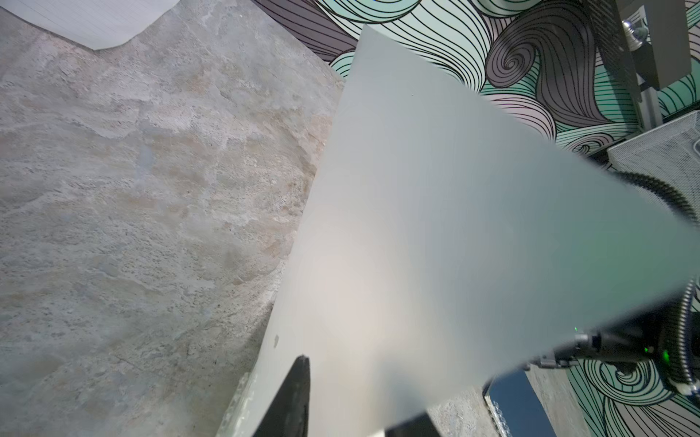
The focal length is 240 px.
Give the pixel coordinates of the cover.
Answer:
[436, 227]

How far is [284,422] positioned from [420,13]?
59.5cm

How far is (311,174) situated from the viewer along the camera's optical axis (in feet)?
1.014

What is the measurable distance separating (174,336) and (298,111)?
28.7 cm

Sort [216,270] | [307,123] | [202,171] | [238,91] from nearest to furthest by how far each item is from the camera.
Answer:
1. [216,270]
2. [202,171]
3. [238,91]
4. [307,123]

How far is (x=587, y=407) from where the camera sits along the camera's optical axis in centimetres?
58.1

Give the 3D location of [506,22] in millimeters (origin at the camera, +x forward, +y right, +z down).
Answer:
(459, 302, -350)

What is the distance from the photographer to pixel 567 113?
585 mm

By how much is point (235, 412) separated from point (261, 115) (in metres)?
0.277

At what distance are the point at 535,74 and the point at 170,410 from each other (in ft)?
2.481

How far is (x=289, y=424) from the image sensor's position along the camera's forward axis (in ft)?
0.206

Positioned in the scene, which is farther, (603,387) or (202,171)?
(603,387)

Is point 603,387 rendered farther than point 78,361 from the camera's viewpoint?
Yes

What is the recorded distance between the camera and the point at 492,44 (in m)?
0.490

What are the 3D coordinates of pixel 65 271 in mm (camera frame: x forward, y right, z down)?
(147, -168, 28)

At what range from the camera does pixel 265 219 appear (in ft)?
0.797

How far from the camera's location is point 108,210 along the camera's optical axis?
0.171 metres

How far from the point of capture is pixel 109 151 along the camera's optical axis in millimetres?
186
